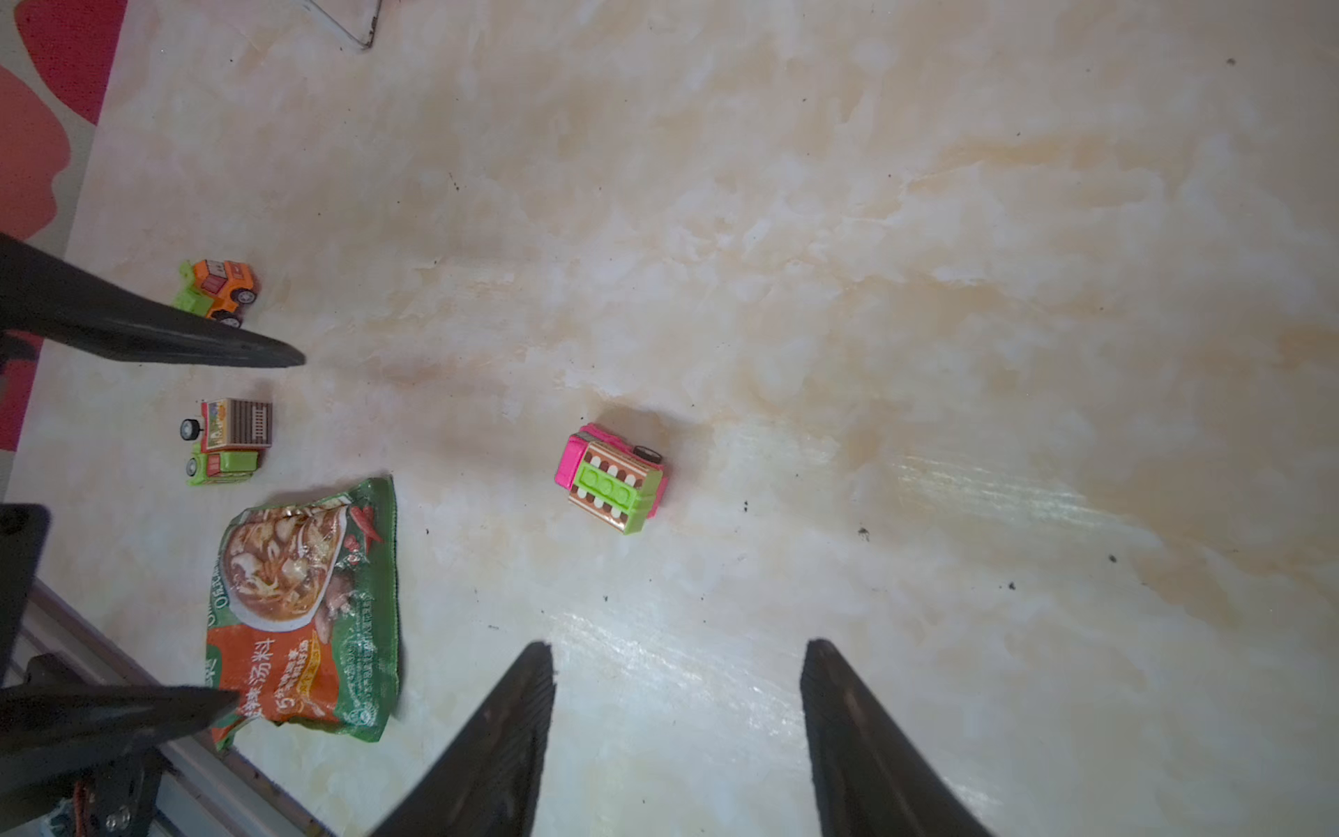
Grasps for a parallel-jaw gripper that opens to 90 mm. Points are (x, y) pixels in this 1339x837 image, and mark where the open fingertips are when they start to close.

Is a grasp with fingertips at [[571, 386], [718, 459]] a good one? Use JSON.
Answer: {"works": false, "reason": "slips"}

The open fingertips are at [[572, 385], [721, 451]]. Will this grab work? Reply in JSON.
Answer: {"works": false, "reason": "slips"}

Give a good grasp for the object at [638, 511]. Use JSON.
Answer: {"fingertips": [[599, 525], [638, 419]]}

